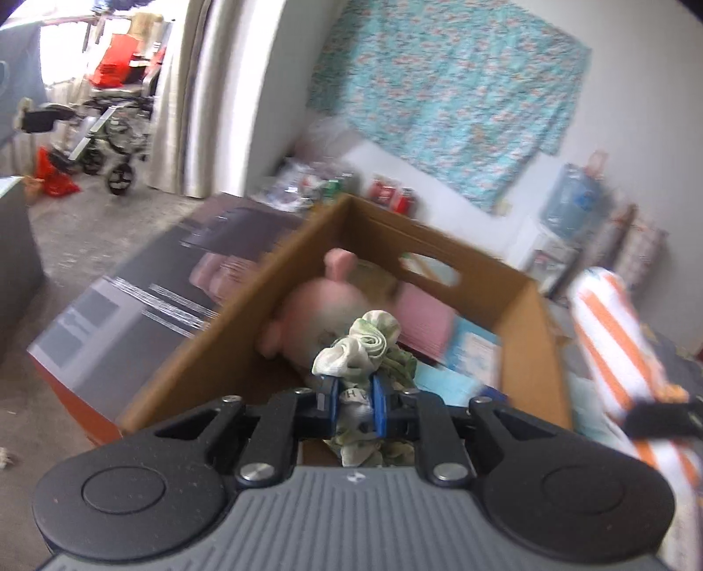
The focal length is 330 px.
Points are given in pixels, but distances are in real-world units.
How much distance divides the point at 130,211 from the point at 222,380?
1.443 metres

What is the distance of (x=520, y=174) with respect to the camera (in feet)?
5.078

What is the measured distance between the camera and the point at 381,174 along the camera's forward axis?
1.756 metres

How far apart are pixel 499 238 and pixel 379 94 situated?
42.00 inches

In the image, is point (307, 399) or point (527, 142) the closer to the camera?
point (307, 399)

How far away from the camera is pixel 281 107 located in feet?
4.481

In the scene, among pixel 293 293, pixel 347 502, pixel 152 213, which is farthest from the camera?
pixel 152 213

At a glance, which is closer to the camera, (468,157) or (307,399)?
(307,399)

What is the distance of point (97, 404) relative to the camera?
0.265 meters

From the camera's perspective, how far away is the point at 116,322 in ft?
1.136

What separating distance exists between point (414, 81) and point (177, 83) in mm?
1150

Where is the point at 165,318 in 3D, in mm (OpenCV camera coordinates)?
(-251, 18, 379)

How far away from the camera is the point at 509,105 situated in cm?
135.6

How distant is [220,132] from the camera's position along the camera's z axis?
1253 millimetres

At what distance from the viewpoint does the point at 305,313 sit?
28.2 cm

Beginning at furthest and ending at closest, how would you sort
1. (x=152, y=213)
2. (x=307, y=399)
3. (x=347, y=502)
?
(x=152, y=213) > (x=307, y=399) > (x=347, y=502)

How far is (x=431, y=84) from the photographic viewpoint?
1397mm

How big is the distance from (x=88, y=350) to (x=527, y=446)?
443 mm

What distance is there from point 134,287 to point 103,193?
1.415 m

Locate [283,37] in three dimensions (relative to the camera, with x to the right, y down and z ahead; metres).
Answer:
(-0.315, -1.126, 1.023)

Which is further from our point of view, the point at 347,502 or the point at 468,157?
the point at 468,157

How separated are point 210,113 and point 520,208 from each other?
167.6 cm

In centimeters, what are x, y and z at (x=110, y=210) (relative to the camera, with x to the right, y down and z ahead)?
(-114.8, -43.6, 116.9)
